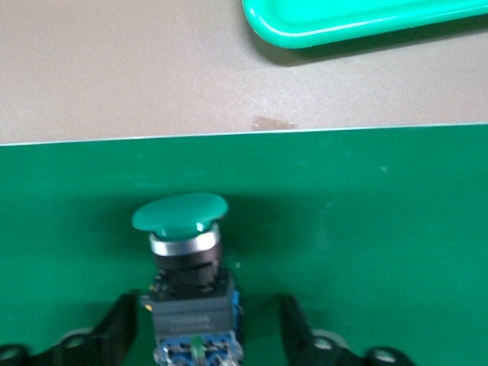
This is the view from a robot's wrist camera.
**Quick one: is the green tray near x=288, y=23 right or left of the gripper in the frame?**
right

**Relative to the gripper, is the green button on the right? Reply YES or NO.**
NO

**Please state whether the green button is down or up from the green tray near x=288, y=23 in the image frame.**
down

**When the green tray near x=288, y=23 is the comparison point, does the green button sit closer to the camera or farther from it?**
closer

